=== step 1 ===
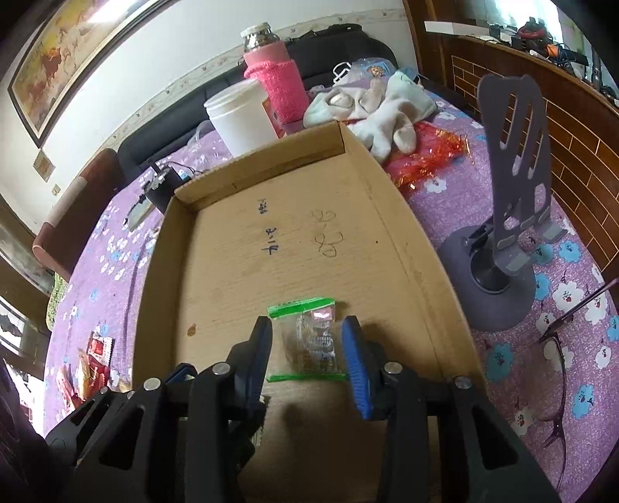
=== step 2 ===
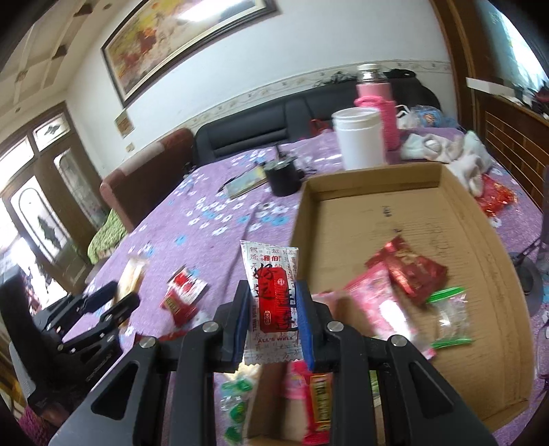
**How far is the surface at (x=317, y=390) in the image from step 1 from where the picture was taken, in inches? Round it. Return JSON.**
{"answer_in": 5}

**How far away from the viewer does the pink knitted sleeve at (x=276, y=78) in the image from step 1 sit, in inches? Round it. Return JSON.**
{"answer_in": 11}

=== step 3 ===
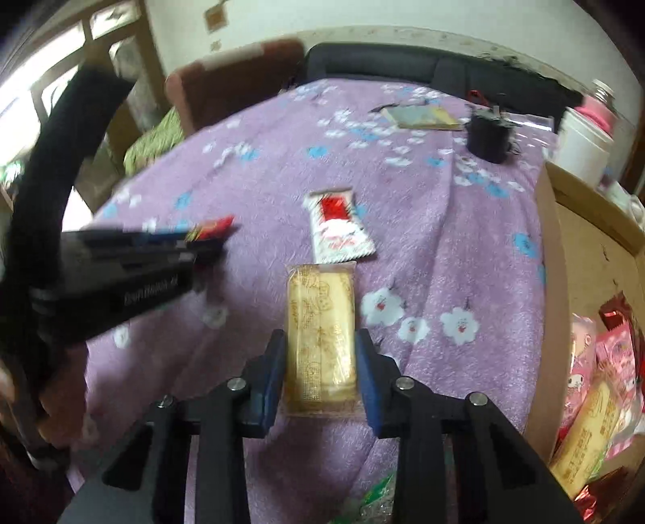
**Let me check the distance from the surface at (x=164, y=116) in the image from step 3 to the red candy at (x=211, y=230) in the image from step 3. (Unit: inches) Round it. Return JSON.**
{"answer_in": 133}

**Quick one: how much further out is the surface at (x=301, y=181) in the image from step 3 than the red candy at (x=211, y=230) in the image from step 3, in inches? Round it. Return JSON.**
{"answer_in": 2}

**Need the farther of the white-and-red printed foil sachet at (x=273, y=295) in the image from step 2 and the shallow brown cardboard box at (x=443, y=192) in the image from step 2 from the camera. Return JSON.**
{"answer": "shallow brown cardboard box"}

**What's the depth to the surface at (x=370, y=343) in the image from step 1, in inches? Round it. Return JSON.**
{"answer_in": 4}

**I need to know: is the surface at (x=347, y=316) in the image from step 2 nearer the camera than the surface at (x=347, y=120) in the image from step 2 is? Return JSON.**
{"answer": true}

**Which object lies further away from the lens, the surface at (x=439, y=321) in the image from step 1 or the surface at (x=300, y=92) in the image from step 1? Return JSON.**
{"answer": "surface at (x=300, y=92) in the image from step 1"}

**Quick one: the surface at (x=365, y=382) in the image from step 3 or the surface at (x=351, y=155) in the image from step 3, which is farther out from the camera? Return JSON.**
{"answer": "surface at (x=351, y=155) in the image from step 3"}

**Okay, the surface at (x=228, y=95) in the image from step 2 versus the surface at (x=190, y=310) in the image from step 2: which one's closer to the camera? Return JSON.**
{"answer": "surface at (x=190, y=310) in the image from step 2"}

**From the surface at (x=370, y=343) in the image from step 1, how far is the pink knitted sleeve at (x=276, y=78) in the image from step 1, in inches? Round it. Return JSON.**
{"answer_in": 14}

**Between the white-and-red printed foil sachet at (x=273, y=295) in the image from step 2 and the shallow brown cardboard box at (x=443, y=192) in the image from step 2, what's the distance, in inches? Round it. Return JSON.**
{"answer_in": 11}

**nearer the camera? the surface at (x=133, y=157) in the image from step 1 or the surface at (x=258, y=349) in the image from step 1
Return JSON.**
{"answer": "surface at (x=258, y=349) in the image from step 1"}

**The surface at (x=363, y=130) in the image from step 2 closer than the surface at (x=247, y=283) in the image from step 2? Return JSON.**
{"answer": false}

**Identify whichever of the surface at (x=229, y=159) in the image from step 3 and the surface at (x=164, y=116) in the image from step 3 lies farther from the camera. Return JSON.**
{"answer": "surface at (x=164, y=116) in the image from step 3"}

